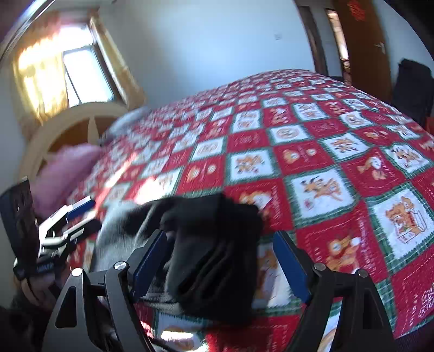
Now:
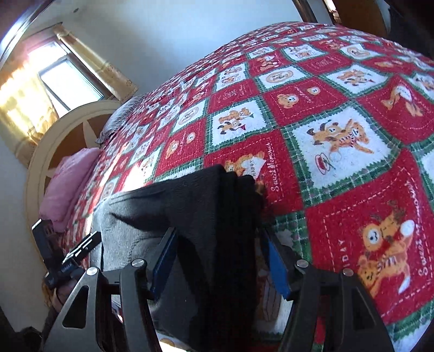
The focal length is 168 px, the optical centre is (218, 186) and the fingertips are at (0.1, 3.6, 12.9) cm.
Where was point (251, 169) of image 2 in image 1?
[259, 202]
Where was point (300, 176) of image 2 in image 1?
[293, 211]
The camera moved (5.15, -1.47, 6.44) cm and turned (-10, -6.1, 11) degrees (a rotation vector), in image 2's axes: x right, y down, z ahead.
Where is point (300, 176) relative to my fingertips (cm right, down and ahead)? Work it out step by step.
Same point in image 1: (293, 211)
Lens distortion: too large to triangulate
Depth ≈ 11.8 cm
Right of the camera ≈ 6.3 cm
Down from the camera ≈ -0.8 cm
Offset = (right, down, depth) − fingertips = (6.3, -0.8, 11.8) − (0.1, 3.6, 12.9) = (6.2, -4.4, -1.1) cm
Between the fingers? no
